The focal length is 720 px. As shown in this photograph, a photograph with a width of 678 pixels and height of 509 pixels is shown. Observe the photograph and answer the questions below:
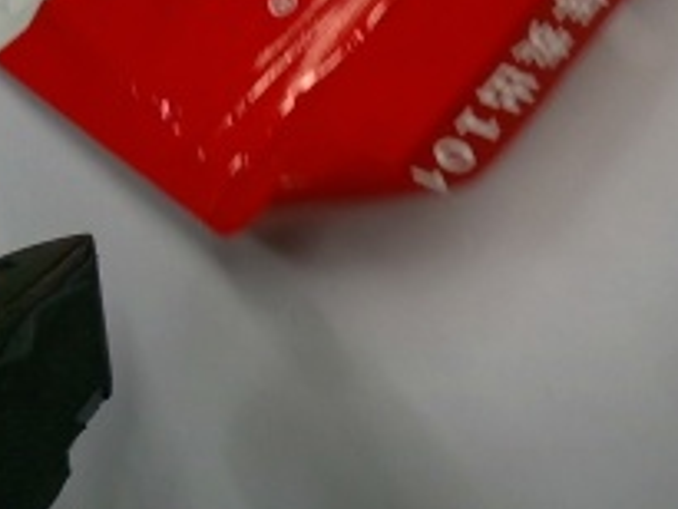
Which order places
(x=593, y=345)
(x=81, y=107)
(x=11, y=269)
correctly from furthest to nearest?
(x=81, y=107) > (x=593, y=345) > (x=11, y=269)

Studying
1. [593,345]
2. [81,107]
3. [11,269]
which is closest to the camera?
[11,269]

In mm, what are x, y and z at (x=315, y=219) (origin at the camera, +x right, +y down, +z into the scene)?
(-4, -6, 124)

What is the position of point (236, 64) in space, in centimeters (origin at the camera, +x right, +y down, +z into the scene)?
(-1.8, -3.3, 12.5)

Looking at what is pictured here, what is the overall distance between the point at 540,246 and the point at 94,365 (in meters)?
0.07

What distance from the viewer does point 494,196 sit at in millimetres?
119

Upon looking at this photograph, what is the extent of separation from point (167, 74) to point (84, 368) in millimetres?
63

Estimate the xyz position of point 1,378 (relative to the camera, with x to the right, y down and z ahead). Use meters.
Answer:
(-0.032, 0.012, 0.071)

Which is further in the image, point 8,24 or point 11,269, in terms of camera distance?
point 8,24

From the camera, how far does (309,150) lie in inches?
4.42

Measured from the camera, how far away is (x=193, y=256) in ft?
0.42

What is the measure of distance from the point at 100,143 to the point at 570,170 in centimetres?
8.1

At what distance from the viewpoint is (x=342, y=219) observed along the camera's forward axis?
12.3 cm

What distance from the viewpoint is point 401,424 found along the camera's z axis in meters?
0.11

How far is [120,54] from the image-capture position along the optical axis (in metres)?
0.13

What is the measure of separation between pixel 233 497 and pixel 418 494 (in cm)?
2.8

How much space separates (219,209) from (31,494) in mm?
52

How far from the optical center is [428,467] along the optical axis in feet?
0.35

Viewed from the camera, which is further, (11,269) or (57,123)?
(57,123)

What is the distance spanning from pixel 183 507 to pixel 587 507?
2.35 inches

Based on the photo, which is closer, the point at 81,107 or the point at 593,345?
the point at 593,345

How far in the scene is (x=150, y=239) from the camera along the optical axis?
0.428 ft

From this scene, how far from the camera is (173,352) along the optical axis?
12.2 centimetres
